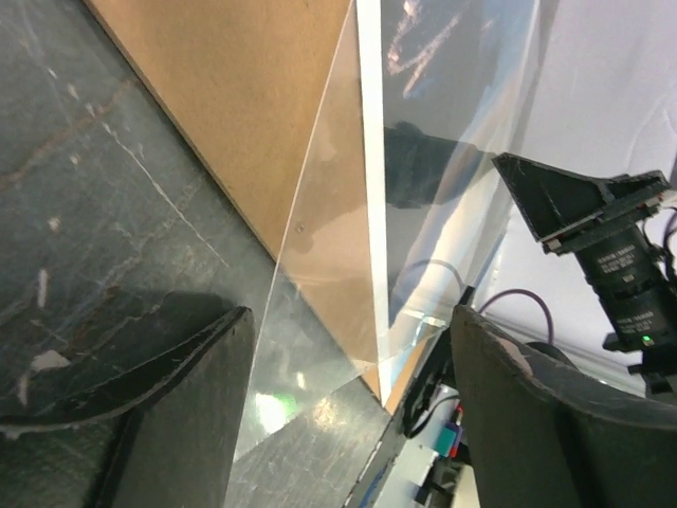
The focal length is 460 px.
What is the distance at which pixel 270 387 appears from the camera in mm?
190

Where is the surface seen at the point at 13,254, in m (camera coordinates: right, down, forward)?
(-0.058, 0.000, 0.083)

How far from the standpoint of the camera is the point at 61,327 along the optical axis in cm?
9.6

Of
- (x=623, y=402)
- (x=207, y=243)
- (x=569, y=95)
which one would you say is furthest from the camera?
(x=569, y=95)

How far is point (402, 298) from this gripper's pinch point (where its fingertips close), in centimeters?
16.4

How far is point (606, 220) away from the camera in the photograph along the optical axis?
0.349m

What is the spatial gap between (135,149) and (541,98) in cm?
61.4

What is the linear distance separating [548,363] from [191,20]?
10.1cm

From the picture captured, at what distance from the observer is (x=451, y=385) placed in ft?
1.797

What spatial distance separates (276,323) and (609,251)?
0.318 meters

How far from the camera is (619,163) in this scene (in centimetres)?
58.7

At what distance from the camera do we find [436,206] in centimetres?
30.4

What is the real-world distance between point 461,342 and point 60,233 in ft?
0.326

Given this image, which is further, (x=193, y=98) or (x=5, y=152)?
(x=193, y=98)

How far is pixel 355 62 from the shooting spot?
153mm

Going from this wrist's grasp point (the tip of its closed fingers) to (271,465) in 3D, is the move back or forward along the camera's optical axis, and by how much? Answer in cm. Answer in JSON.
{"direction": "forward", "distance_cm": 6.9}

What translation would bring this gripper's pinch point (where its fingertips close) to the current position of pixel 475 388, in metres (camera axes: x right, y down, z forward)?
(0.030, 0.015, -0.036)

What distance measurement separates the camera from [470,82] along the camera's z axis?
0.276 meters

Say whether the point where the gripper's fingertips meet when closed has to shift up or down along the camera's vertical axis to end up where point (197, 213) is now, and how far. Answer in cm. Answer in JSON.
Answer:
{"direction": "up", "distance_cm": 3.0}

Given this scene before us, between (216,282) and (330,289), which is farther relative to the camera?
(330,289)

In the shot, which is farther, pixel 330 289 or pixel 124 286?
pixel 330 289

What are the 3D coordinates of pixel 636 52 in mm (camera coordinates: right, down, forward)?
(344, -233, 510)

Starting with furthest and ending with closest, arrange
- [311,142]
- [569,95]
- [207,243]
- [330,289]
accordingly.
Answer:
[569,95] > [330,289] > [311,142] > [207,243]

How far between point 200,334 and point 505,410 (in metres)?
0.072

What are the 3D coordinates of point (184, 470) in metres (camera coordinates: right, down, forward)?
(-0.029, 0.041, 0.087)

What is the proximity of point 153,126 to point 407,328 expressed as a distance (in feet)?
0.942

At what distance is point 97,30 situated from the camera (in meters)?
0.082
